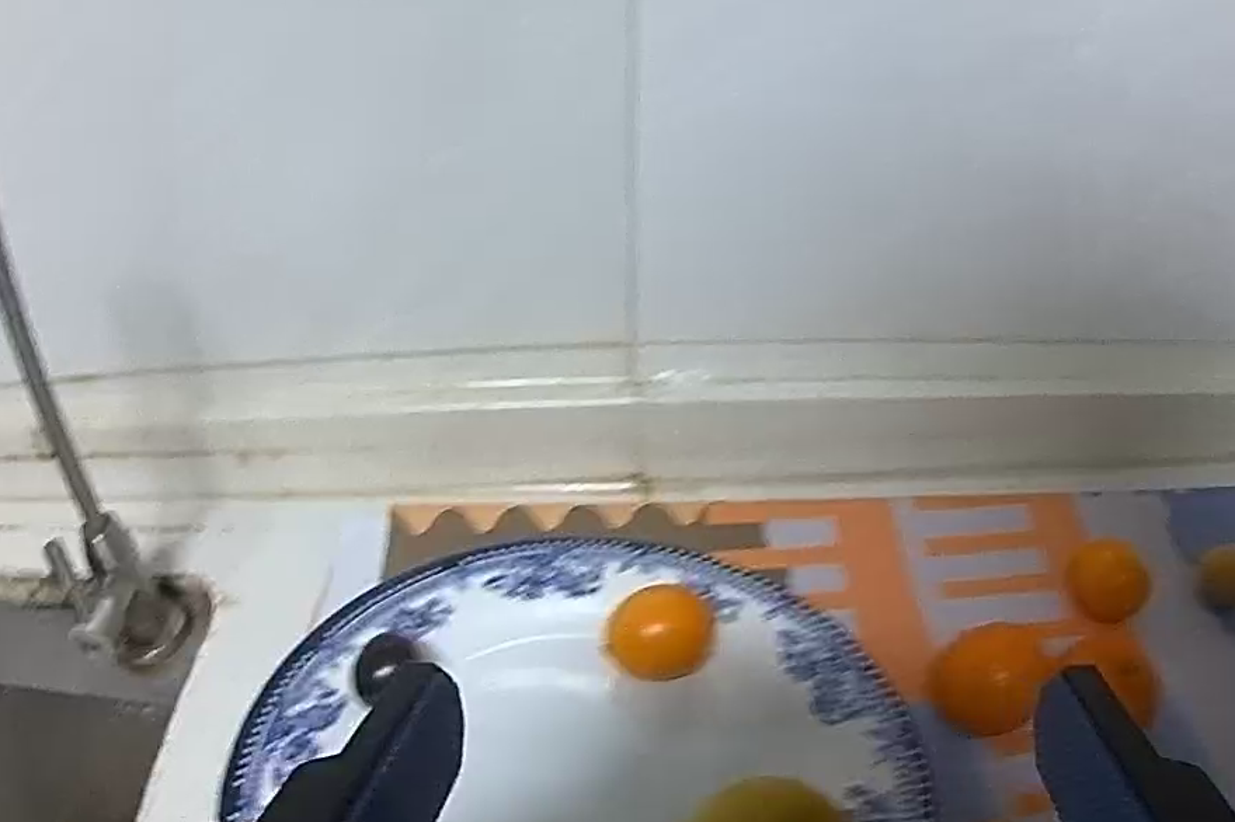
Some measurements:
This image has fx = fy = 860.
Is the small orange fruit at (663,629) narrow enough to fit between fingers that open to 6 centimeters?
(A) Yes
(B) No
A
Which way does the blue-and-white plate at (827,655) need to move, left or right, to be horizontally centred in the photo?
(A) right
(B) left
B
In the camera's frame, what displacement brings the small orange fruit at (663,629) to where the blue-and-white plate at (827,655) is? Give left/right, up/down and forward/back.
(A) right 5.4 centimeters, then down 1.1 centimeters, then forward 1.0 centimeters
(B) left 5.4 centimeters, then down 1.1 centimeters, then forward 1.0 centimeters
A
